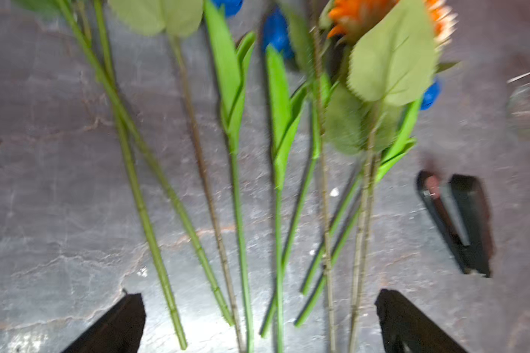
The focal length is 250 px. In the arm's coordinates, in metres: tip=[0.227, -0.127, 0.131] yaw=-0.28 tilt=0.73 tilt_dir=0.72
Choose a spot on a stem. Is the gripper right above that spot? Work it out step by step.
Stem: at (235, 163)
Going straight down, the gripper lands at: (196, 247)
Error right in the picture ≈ 0.032 m
Error up in the picture ≈ 0.063 m
Picture right, in the arm's axes = (cos(yaw), sin(yaw)) = (cos(-0.28), sin(-0.28)) = (0.961, -0.276)
Picture up, in the arm's axes = (-sin(yaw), cos(yaw)) = (0.276, 0.961)
Move = error right · picture right + error up · picture up = 0.032 · (0.961, -0.276) + 0.063 · (0.276, 0.961) = (0.048, 0.052) m
Goal = tip + move = (0.227, -0.127) + (0.048, 0.052) = (0.275, -0.075) m
Length of the move = √(0.048² + 0.052²) = 0.071 m
Lined up (within 0.02 m)? 0.071 ≥ 0.02, so no
